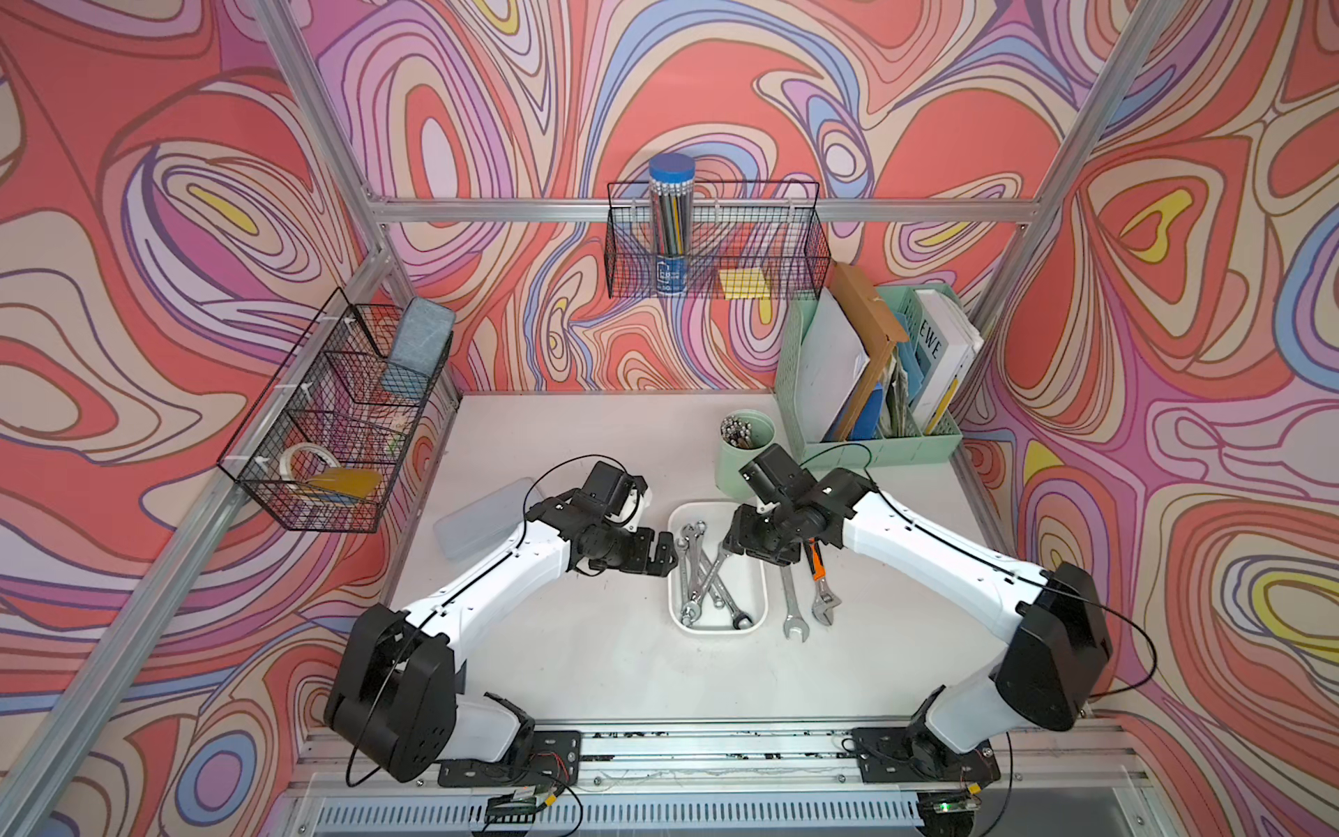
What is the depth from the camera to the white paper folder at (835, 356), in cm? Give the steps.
Opposite edges: (835, 295), (835, 418)
Actual size: about 23.3 cm
Size in the image = 418 - 295 = 123 px
Focal length: about 510 px
Distance = focal length * actual size / size in the image = 510 * 23.3 / 123 = 96.6 cm
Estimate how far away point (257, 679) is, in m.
0.69
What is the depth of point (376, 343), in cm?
88.5
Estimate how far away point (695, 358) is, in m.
1.20
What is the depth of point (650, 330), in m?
1.14
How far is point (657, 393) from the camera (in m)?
1.27
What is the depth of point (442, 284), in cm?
103.3
